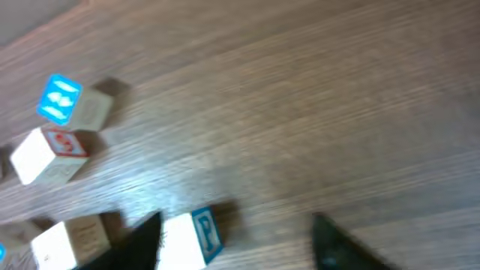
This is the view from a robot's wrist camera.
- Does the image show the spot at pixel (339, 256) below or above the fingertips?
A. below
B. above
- A.
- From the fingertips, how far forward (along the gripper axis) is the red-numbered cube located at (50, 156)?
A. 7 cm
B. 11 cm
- A.
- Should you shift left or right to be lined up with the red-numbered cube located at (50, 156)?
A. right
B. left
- B.
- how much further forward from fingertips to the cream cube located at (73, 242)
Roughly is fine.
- 4 cm.
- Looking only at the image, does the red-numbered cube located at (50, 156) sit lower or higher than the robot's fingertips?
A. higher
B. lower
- A.
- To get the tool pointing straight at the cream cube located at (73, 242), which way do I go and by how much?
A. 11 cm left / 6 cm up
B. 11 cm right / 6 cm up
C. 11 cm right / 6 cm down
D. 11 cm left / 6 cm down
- D.
